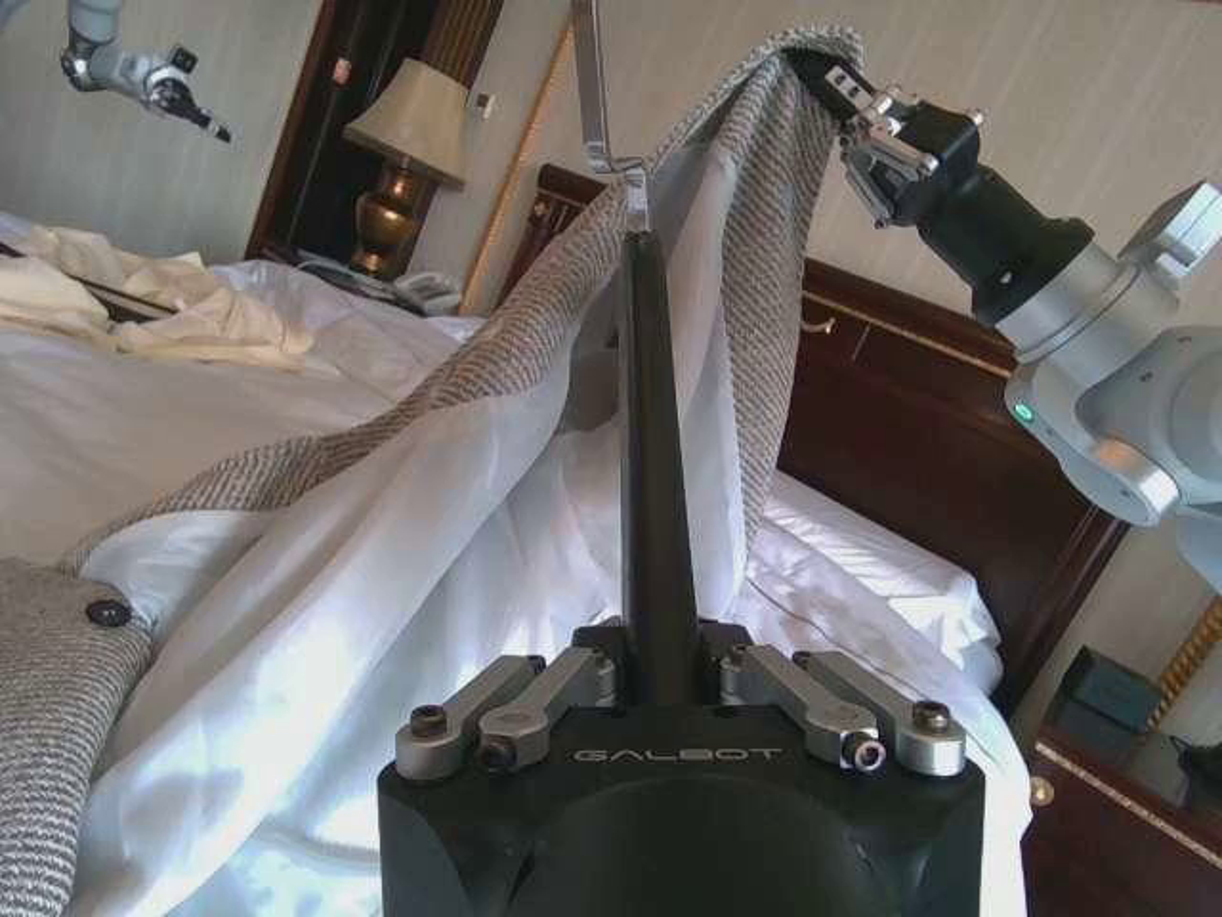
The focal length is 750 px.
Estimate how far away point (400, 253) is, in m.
2.758
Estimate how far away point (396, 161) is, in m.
2.579
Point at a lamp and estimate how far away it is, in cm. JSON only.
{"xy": [413, 125], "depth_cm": 248.6}
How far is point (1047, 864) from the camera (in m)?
1.195
